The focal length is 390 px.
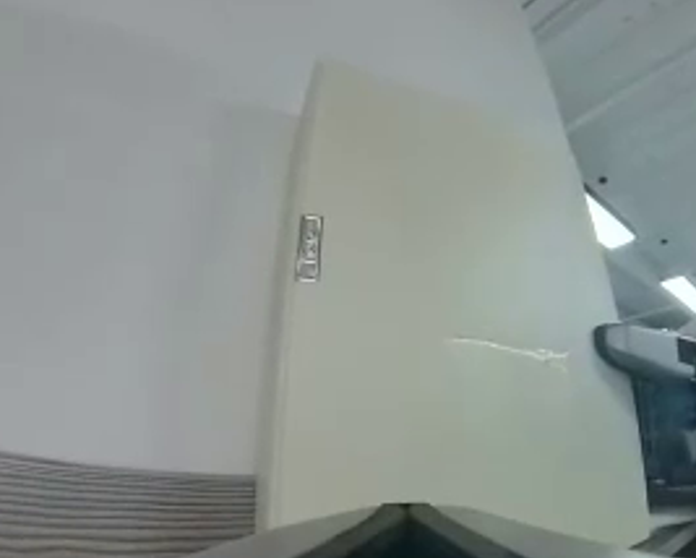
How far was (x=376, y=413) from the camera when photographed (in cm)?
16.1

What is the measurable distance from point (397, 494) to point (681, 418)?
24.3 cm

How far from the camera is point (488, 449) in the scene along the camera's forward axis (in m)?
0.168

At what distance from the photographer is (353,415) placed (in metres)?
0.158

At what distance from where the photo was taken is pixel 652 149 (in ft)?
6.124

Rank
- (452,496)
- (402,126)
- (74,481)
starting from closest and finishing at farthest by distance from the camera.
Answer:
(452,496) → (74,481) → (402,126)

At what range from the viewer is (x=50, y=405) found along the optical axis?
0.184 m

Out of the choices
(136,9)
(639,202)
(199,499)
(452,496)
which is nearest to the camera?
(452,496)

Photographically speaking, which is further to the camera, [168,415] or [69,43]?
[69,43]

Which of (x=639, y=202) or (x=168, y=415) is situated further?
(x=639, y=202)

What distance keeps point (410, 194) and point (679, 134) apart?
2476mm

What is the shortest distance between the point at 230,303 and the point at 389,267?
0.385 ft

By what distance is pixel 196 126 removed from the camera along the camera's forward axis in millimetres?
284

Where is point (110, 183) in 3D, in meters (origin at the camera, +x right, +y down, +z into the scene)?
(-0.155, -0.062, 0.240)

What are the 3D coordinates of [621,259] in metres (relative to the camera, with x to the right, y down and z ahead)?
(2.367, -0.199, 2.936)

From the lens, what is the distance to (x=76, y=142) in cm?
23.5

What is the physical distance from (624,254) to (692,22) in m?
2.175

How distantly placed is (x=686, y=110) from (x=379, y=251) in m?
2.402

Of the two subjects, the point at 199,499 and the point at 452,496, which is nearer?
the point at 452,496

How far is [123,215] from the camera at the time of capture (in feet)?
0.780

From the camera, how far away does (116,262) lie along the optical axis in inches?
8.93

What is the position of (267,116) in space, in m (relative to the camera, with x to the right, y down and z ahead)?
(-0.069, -0.136, 0.319)

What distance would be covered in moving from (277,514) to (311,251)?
11.4 cm
